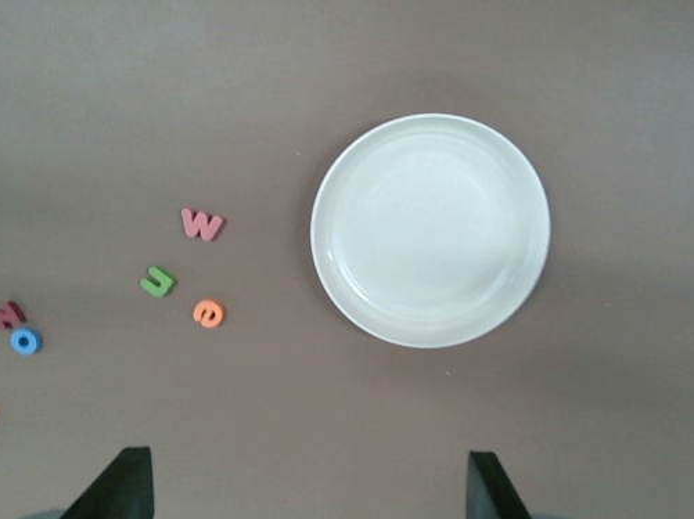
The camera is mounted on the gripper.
Q: Camera-to-point (273, 122) range? (Unit: cm) No need to be exact. Tell me briefly.
A: I'd estimate 46 centimeters.
Q: How far off is point (61, 357) from point (445, 65)? (Unit: cm) No need to be exact. Tell me briefly.
A: Roughly 44 centimeters.
Q: What's the distance to point (126, 323) from the camera position? (Unit: cm) No need to be exact. Tell me briefly.
A: That's 50 centimeters.
